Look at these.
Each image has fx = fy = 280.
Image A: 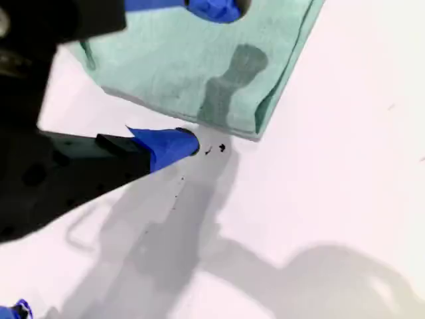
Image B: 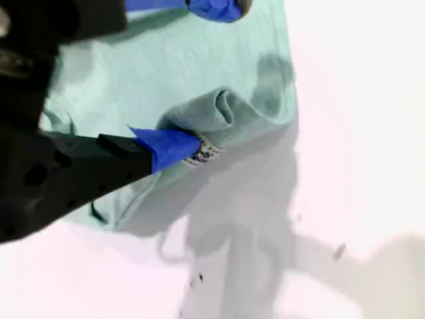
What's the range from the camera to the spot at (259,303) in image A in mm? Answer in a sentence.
The range from the camera to the spot at (259,303) in image A is 110 mm.
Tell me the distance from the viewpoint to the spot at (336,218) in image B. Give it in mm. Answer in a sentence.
The spot at (336,218) in image B sits 116 mm from the camera.
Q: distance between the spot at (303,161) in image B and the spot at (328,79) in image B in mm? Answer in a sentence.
The vector from the spot at (303,161) in image B to the spot at (328,79) in image B has a length of 37 mm.
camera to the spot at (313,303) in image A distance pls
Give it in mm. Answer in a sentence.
The distance from the camera to the spot at (313,303) in image A is 103 mm.
